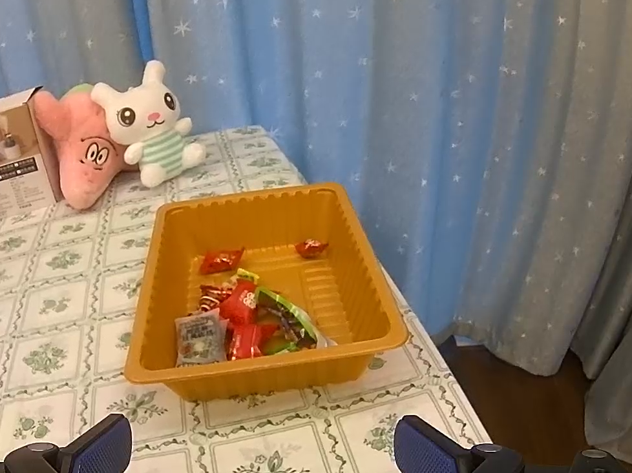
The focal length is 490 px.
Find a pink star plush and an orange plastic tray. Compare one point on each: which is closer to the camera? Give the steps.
Pink star plush: at (84, 157), depth: about 69.4 cm
Orange plastic tray: at (368, 273), depth: about 41.1 cm
Depths: 41.1 < 69.4
Answer: orange plastic tray
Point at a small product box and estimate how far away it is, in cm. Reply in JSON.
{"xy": [6, 161], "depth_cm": 67.0}
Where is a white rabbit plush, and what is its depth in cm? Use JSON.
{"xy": [152, 128], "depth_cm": 67.7}
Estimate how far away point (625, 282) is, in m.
1.003
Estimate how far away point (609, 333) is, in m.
1.093
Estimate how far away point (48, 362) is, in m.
0.458
